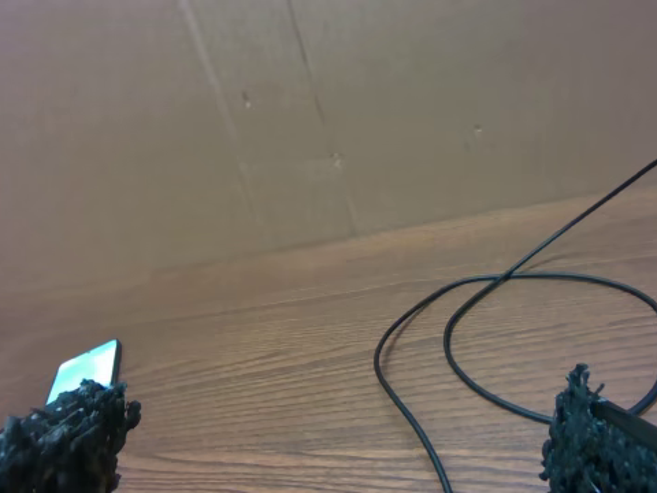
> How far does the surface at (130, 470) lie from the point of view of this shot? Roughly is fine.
37 cm from the camera.
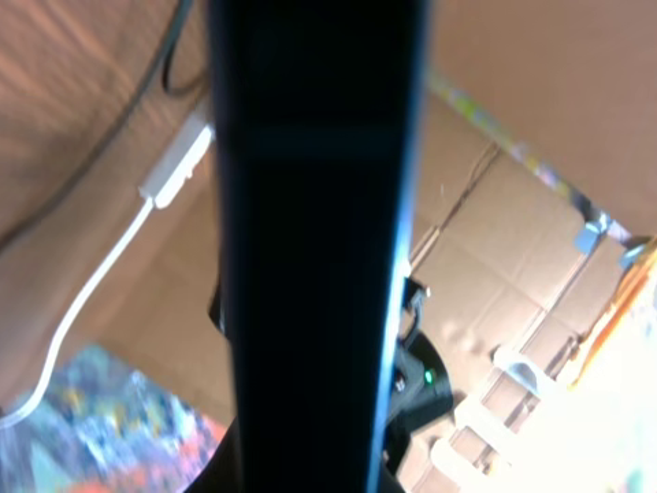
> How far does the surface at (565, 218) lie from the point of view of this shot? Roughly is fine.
99 cm from the camera.
